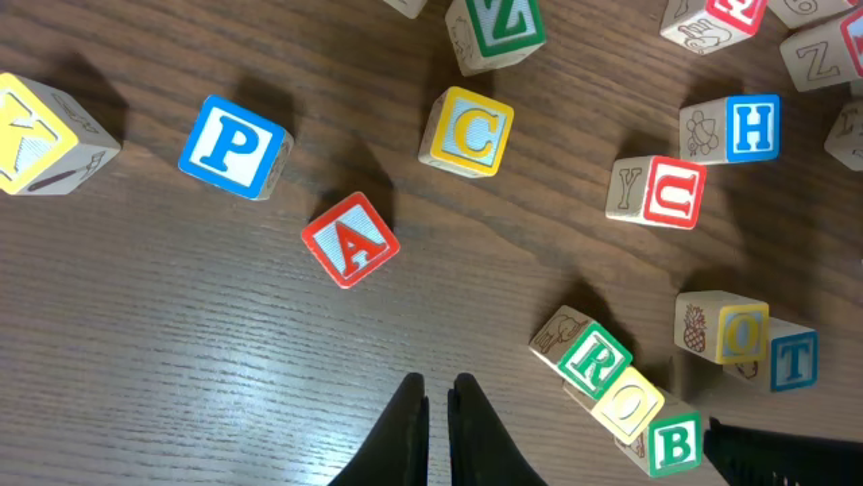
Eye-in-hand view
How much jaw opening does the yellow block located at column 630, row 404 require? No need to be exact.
About 3 cm.
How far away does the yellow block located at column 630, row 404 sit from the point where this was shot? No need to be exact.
The yellow block located at column 630, row 404 sits about 21 cm away.
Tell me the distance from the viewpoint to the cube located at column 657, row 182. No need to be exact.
I'd estimate 20 cm.
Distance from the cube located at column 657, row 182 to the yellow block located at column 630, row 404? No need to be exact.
I get 10 cm.
